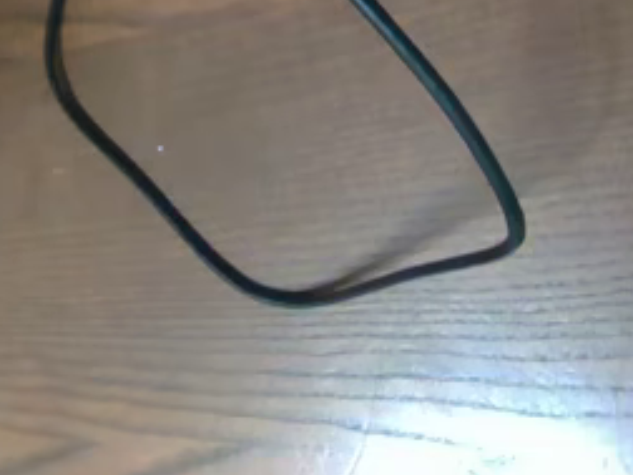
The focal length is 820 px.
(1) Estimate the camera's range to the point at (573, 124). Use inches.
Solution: 11.1
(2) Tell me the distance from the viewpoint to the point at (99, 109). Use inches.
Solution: 13.8
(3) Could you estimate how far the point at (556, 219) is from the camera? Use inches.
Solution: 11.4
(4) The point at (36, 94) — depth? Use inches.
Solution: 14.2
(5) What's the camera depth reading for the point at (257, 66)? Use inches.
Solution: 12.6
